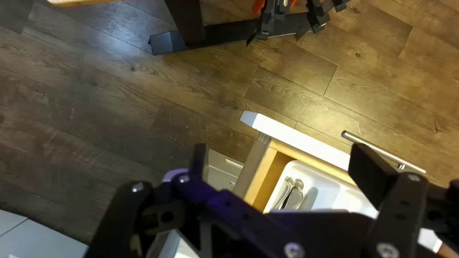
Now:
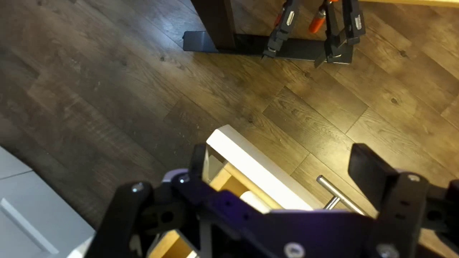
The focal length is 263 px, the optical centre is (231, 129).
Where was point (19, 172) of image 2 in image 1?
[15, 224]
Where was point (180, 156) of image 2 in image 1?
[178, 159]
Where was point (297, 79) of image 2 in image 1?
[268, 56]
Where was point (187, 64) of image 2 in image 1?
[159, 68]
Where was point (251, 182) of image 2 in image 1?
[299, 148]
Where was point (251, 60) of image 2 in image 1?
[221, 49]
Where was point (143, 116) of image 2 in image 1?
[129, 131]
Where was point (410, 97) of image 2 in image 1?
[370, 48]
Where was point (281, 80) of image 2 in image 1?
[254, 61]
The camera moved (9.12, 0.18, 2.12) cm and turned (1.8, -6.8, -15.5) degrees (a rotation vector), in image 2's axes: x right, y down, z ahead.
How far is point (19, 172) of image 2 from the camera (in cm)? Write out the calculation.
In image 1: (15, 224)
Lens distortion: small
Without the rotation = (15, 224) rotated by (-1.8, 6.8, 15.5) degrees = (45, 172)
Disparity in x = 45 - 19 = 26 px
Pixels from centre = 45 - 231 = -186 px
Depth = (focal length * move right - pixels from centre * move ahead) / disparity = (263 * 9.12 - (-186) * 2.12) / 26 = (2398.56 - (-394.32)) / 26 = 2792.88 / 26 = 107.4 cm
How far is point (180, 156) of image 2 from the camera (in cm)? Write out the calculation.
In image 1: (178, 159)
Lens distortion: small
Without the rotation = (178, 159) rotated by (-1.8, 6.8, 15.5) degrees = (202, 156)
Disparity in x = 202 - 180 = 22 px
Pixels from centre = 202 - 231 = -29 px
Depth = (focal length * move right - pixels from centre * move ahead) / disparity = (263 * 9.12 - (-29) * 2.12) / 22 = (2398.56 - (-61.48)) / 22 = 2460.04 / 22 = 111.8 cm
